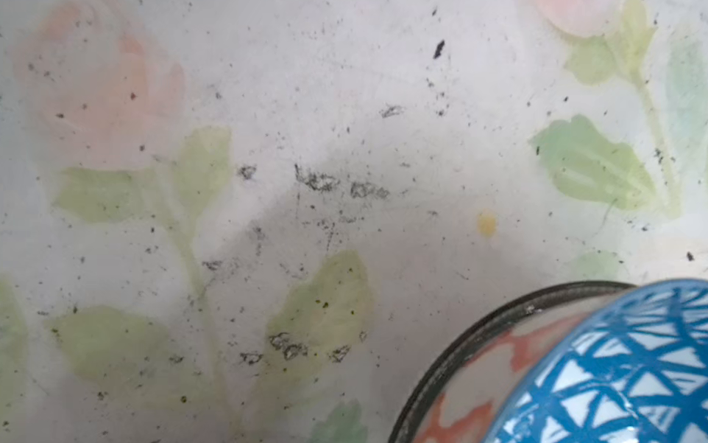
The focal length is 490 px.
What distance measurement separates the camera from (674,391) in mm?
124

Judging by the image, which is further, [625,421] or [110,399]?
[110,399]

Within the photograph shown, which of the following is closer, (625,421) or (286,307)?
(625,421)

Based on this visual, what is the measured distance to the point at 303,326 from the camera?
0.165 metres

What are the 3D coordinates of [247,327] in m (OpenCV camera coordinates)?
(-0.034, 0.033, 0.164)

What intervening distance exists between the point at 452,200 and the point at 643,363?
3.11 inches

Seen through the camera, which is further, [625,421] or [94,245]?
[94,245]

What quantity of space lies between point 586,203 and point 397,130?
0.076m

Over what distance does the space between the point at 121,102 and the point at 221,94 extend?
2.9 centimetres

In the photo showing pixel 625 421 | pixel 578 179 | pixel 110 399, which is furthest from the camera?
pixel 578 179

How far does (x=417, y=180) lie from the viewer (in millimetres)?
173

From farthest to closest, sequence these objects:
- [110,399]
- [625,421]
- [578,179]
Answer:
[578,179] → [110,399] → [625,421]

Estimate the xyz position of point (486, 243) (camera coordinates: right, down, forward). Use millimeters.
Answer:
(48, 8, 174)

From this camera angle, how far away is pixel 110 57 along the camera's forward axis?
0.165 m

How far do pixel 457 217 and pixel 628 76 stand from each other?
84mm

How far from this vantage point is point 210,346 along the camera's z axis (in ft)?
0.532

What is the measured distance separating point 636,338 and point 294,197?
111mm

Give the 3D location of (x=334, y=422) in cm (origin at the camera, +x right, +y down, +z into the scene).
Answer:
(-0.6, 6.4, 16.4)

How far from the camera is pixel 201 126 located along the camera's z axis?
6.56 inches

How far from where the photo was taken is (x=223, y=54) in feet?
0.554

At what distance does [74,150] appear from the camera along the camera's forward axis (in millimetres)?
162

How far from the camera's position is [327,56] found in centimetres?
17.2

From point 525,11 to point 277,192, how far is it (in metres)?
0.106
